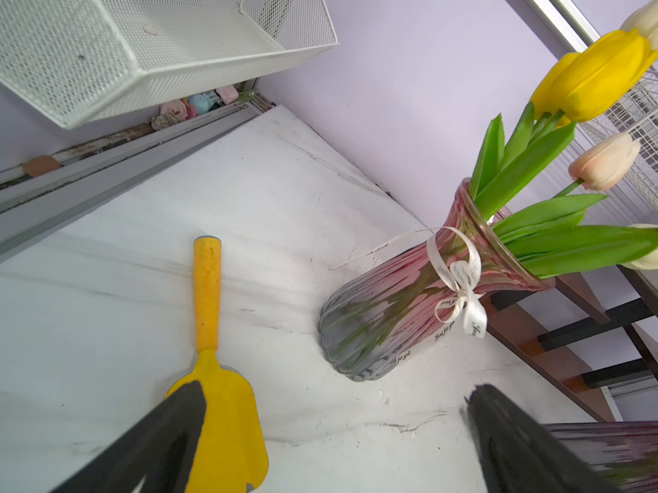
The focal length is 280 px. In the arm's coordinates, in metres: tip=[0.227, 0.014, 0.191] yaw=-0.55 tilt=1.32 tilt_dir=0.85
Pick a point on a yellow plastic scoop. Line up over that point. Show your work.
Yellow plastic scoop: at (230, 459)
Where the gripper would land: (207, 473)
Error right in the picture ≈ 0.014 m
Error up in the picture ≈ 0.008 m
Picture right, in the arm's axes = (cos(yaw), sin(yaw)) = (cos(-0.55), sin(-0.55)) = (0.853, -0.523)
Picture up, in the arm's axes = (-sin(yaw), cos(yaw)) = (0.523, 0.853)
Move = error right · picture right + error up · picture up = 0.014 · (0.853, -0.523) + 0.008 · (0.523, 0.853) = (0.016, 0.000) m
New position = tip + move = (0.227, 0.014) + (0.016, 0.000) = (0.243, 0.014) m
Distance to move = √(0.016² + 0.000²) = 0.016 m
Lined up to begin with (within 0.02 m)? 0.016 < 0.02, so yes
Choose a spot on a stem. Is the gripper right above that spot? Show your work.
Stem: at (575, 183)
Where the gripper would land: (207, 473)
Error right in the picture ≈ 0.185 m
Error up in the picture ≈ 0.171 m
Picture right, in the arm's axes = (cos(yaw), sin(yaw)) = (cos(-0.55), sin(-0.55)) = (0.853, -0.523)
Picture up, in the arm's axes = (-sin(yaw), cos(yaw)) = (0.523, 0.853)
Move = error right · picture right + error up · picture up = 0.185 · (0.853, -0.523) + 0.171 · (0.523, 0.853) = (0.247, 0.049) m
New position = tip + move = (0.227, 0.014) + (0.247, 0.049) = (0.474, 0.063) m
Distance to move = √(0.247² + 0.049²) = 0.252 m
Lined up (within 0.02 m)? 0.252 ≥ 0.02, so no
